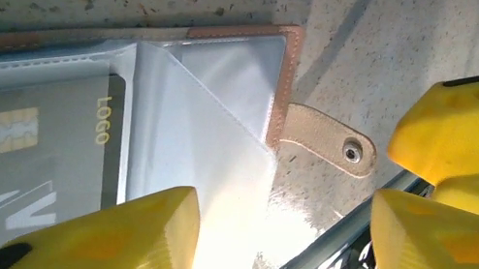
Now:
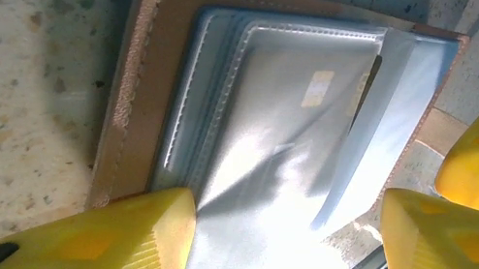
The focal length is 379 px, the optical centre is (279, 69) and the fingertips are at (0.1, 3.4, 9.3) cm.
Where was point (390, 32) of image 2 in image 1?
[142, 45]
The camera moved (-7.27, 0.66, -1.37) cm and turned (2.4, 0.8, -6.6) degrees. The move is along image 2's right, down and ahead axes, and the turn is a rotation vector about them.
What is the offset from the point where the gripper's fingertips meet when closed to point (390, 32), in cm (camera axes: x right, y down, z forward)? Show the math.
Same point in image 1: (142, 45)
Lens distortion: small
With the camera's turn undone = (142, 45) rotated by (-2.4, -0.8, 6.6) degrees = (139, 45)
Disparity in x = 139 - 390 = -251 px
Pixels from centre = 139 - 279 = -140 px
Depth = (focal length * move right - pixels from centre * move ahead) / disparity = (379 * (-7.27) - (-140) * (-1.37)) / (-251) = (-2755.33 - 191.8) / (-251) = -2947.13 / (-251) = 11.7 cm
Right of the camera = (x - centre x) * depth / focal length = (390 - 279) * 11.7 / 379 = 3.4 cm
Down from the camera = (y - centre y) * depth / focal length = (32 - 69) * 11.7 / 379 = -1.1 cm
Offset = (right, down, depth) - fingertips = (3.4, -1.1, 11.7) - (0.1, 3.4, 9.3) = (3.3, -4.5, 2.4) cm
Between the fingers? no
